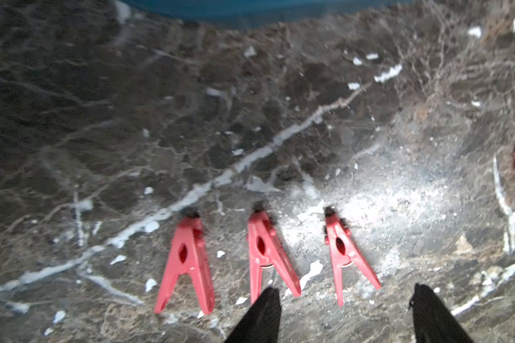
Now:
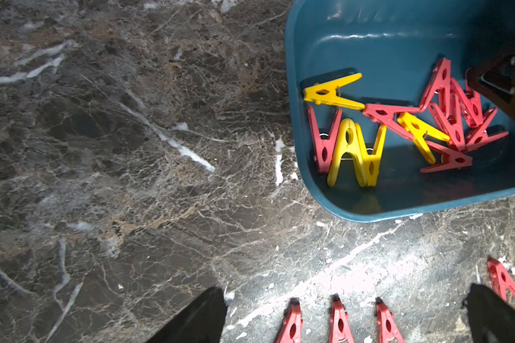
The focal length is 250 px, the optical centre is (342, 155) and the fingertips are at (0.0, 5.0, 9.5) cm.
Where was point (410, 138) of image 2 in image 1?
out of view
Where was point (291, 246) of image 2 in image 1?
[169, 129]
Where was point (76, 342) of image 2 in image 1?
out of view
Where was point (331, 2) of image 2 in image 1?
out of view
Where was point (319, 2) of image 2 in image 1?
out of view
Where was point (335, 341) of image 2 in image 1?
[256, 266]
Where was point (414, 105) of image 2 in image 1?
out of view
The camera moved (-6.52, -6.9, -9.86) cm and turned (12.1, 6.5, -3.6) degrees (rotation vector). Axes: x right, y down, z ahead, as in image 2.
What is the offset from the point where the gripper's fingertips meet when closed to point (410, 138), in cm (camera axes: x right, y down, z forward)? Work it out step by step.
Match in image 1: out of view, so can't triangulate
Depth ≈ 24.3 cm
Right of the camera ≈ 6.6 cm
Down from the camera ≈ -1.5 cm
Offset = (right, down, depth) - fingertips = (6.6, -1.5, 24.3) - (0.0, 5.0, 9.5) = (6.6, -6.5, 14.8) cm
Between the fingers? no
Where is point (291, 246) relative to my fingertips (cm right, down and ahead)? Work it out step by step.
Match in image 1: (169, 129)
Lens distortion: small
With the camera's turn undone = (169, 129) rotated by (-12.1, -6.5, 3.6) degrees = (125, 169)
Shift in x = 125 - 291 = -166 px
Pixels from centre = 125 - 342 = -217 px
Depth = (focal length · move right - pixels from centre · move ahead) / shift = (250 · (-6.52) - (-217) · (-9.86)) / (-166) = (-1630 - 2139.62) / (-166) = -3769.62 / (-166) = 22.7 cm
Right of the camera ≈ -4.7 cm
Down from the camera ≈ 7.8 cm
Offset = (right, down, depth) - fingertips = (-4.7, 7.8, 22.7) - (0.0, 5.0, 9.5) = (-4.7, 2.8, 13.2) cm
Between the fingers? no
